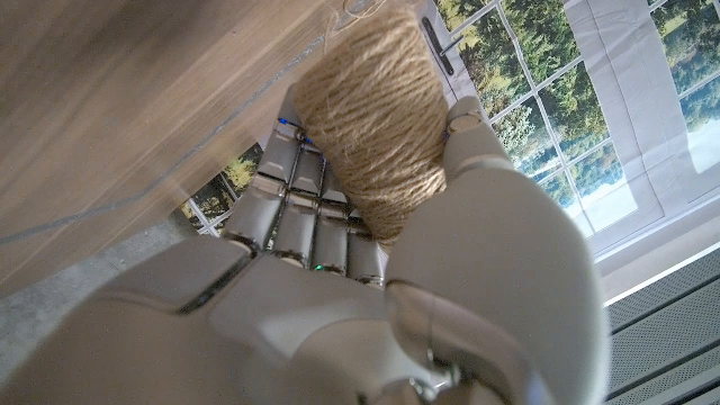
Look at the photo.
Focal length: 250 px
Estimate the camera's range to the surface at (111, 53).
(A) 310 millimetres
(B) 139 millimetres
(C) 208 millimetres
(B) 139 millimetres
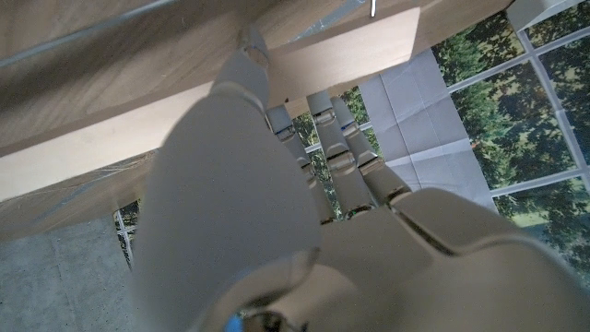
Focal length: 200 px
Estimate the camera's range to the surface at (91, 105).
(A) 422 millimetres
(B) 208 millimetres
(B) 208 millimetres
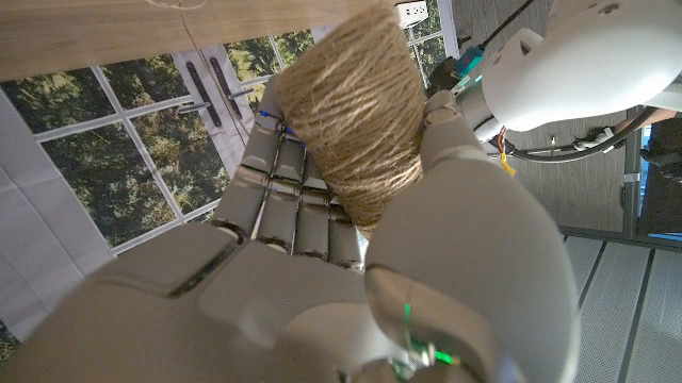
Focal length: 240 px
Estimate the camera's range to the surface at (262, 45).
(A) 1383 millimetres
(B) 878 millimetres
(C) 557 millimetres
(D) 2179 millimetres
(C) 557 millimetres
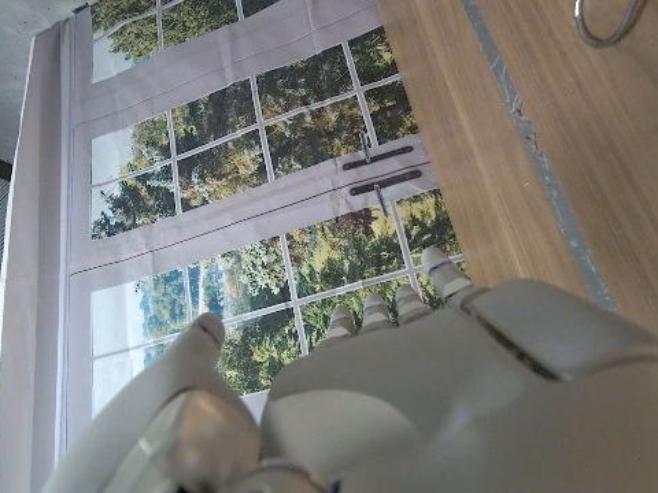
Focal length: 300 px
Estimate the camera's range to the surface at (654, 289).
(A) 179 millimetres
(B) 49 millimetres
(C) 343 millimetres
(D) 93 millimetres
(A) 179 millimetres
